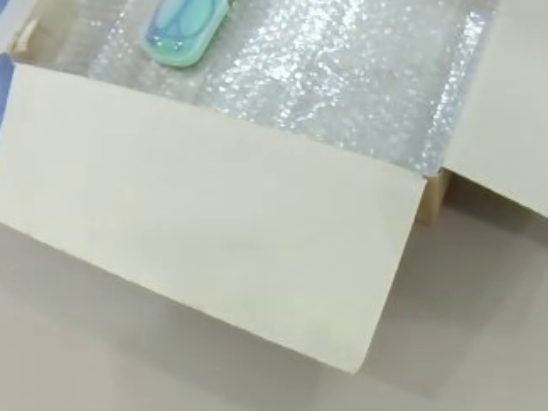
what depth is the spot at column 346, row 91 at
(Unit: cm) 48.1 centimetres.
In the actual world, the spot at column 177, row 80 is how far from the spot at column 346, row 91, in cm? 14.9 centimetres.
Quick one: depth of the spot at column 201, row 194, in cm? 39.8 centimetres.
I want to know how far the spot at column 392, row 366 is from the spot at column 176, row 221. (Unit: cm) 18.1 centimetres.
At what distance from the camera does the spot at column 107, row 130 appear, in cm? 42.9 centimetres.
